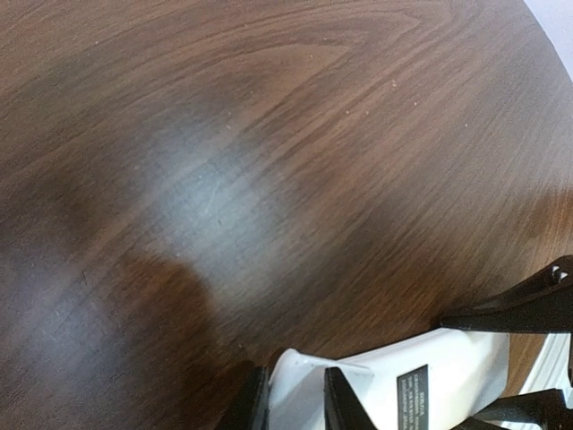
Query: Estimate how far from the lens the point at (80, 405) is.
Result: 7.8 cm
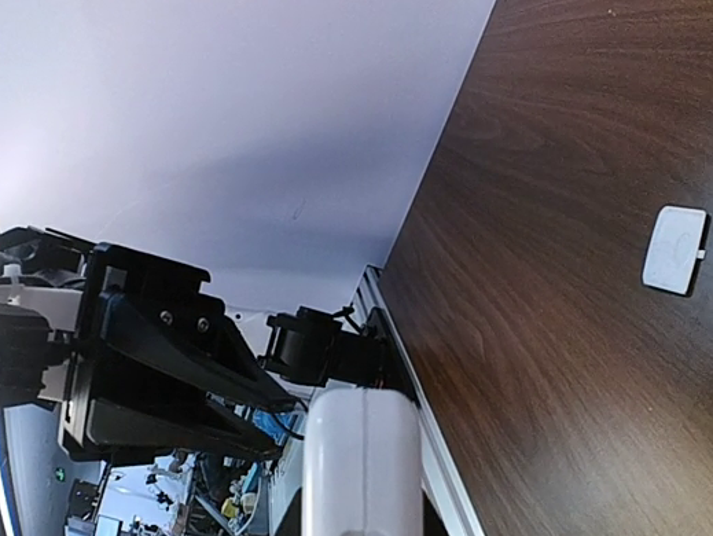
Query: Estimate how far from the lens the point at (610, 250) is.
Result: 28.3 cm
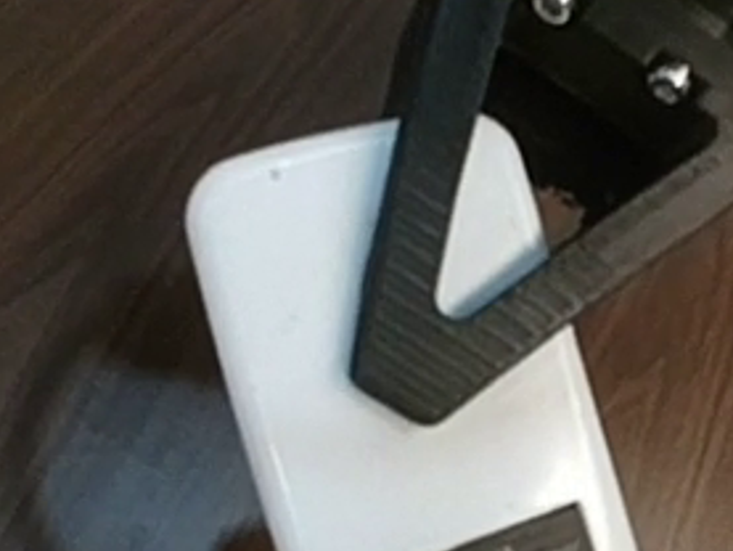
Query: Estimate how far from the lens the point at (684, 541) is.
Result: 27.0 cm
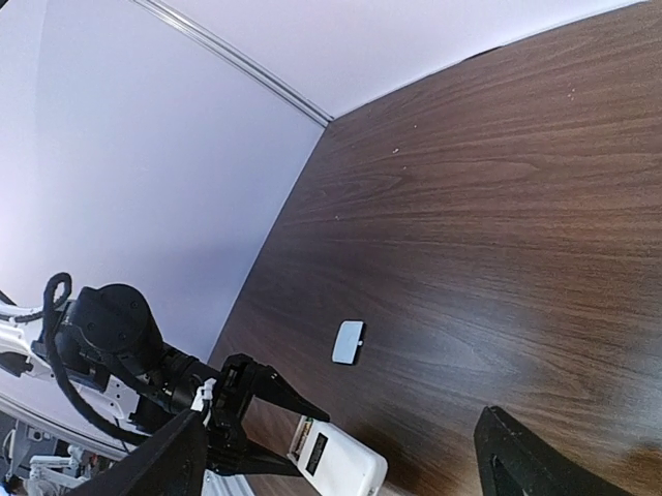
Query: Estimate how far from the lens the point at (127, 367) is.
Result: 22.6 cm
